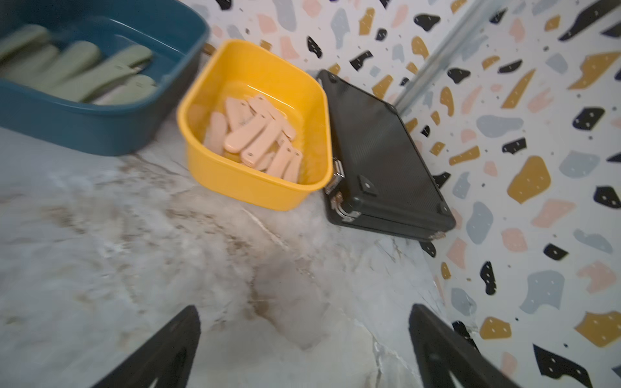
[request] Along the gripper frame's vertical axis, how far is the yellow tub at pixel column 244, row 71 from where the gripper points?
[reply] Up: 9.3 centimetres.
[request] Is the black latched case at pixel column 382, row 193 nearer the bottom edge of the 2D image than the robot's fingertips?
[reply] No.
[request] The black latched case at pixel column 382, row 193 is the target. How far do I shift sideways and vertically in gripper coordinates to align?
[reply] Right: 9.8 centimetres and down: 3.9 centimetres.
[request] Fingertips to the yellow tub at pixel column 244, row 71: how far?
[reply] 35.6 centimetres.
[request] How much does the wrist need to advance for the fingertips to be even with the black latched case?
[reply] 19.1 centimetres.
